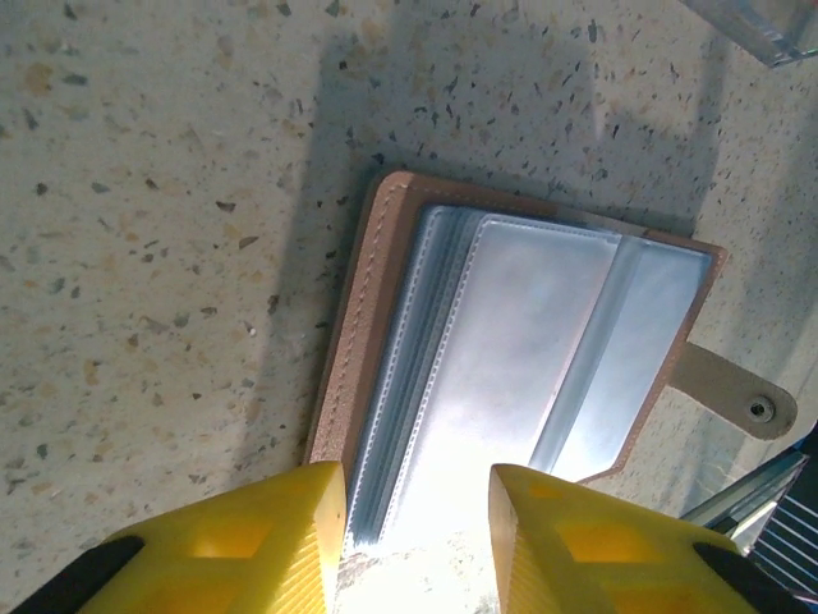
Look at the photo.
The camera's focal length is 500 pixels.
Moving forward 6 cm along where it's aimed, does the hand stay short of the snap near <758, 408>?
yes
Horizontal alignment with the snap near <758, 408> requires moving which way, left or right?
right
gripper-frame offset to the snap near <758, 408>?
13.6 cm to the right, 5.2 cm down, 9.0 cm forward
